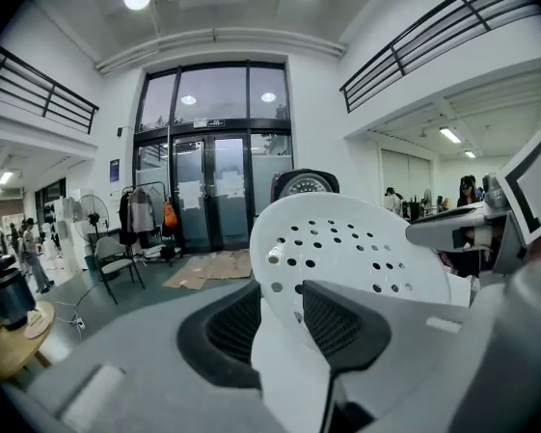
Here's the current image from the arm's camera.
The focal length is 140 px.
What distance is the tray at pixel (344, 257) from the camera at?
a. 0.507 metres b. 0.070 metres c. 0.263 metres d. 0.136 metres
d
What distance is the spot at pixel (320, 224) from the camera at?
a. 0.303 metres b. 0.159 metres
b
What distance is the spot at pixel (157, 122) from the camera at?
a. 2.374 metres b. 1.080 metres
a
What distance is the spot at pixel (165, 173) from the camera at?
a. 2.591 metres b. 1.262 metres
a
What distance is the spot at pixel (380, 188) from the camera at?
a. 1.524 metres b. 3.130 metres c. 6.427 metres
b
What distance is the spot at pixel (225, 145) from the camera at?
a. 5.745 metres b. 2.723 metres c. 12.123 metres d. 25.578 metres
b
